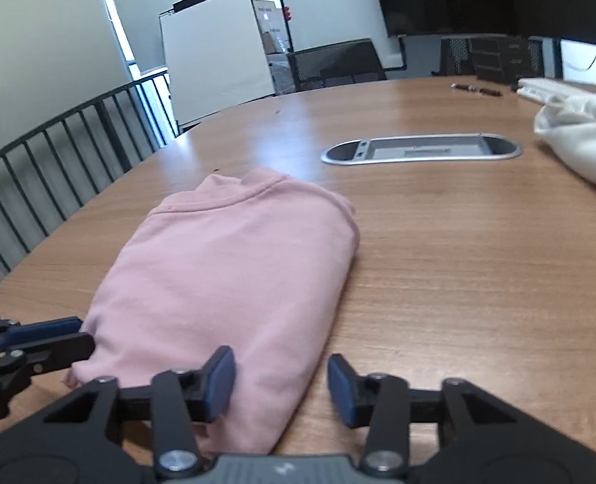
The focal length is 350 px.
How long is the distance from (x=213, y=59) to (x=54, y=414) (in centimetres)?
251.9

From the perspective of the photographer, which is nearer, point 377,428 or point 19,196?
point 377,428

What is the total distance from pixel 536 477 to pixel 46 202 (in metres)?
2.079

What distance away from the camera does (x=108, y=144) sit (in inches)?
77.46

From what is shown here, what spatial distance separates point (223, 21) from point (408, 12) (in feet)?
4.020

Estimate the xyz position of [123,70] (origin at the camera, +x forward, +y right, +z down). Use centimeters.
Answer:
(204.1, -119.6, -124.6)

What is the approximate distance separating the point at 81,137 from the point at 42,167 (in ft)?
1.102

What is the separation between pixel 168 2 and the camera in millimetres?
2391

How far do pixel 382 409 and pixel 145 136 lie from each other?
258.3cm

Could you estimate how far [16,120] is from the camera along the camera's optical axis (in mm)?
1334

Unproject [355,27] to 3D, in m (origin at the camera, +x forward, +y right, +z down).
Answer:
(1.884, 0.370, -1.354)

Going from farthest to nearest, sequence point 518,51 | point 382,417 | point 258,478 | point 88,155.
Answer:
point 88,155 > point 518,51 > point 382,417 > point 258,478

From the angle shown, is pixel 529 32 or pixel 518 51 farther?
pixel 529 32

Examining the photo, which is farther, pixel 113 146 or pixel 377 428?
pixel 113 146

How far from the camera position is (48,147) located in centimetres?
155.3

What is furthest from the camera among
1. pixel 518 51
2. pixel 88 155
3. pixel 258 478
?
pixel 88 155

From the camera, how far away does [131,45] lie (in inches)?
83.23

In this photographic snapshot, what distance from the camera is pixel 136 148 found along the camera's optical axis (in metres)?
2.178

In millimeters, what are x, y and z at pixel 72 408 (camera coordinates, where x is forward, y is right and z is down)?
(68, -58, 41)

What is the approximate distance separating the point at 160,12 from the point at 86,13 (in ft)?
2.617

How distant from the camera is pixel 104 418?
6.3 cm

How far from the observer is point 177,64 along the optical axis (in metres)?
2.204

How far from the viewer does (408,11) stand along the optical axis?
1.618 metres
